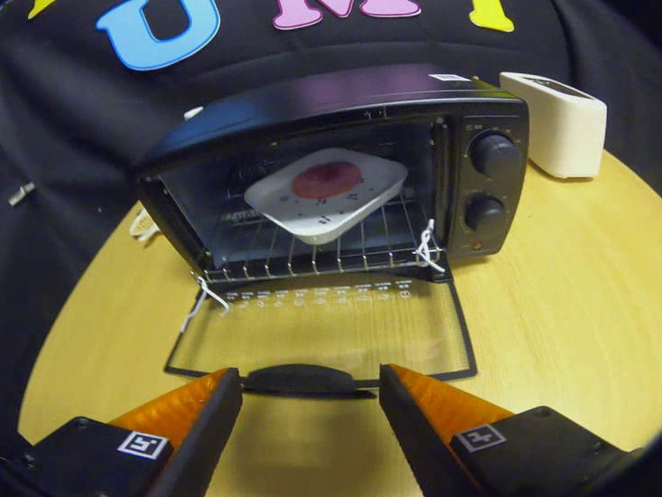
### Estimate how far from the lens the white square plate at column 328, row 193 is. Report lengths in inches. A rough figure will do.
It's about 12 inches away.

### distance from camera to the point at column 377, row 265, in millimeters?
I'd estimate 258 millimeters.

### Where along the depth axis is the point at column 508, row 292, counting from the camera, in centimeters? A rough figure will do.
It's 25 centimeters away.

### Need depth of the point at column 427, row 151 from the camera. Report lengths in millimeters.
Depth: 217 millimeters.

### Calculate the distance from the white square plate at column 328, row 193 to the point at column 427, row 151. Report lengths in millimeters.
It comes to 119 millimeters.

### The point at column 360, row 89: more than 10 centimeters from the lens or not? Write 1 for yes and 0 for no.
1

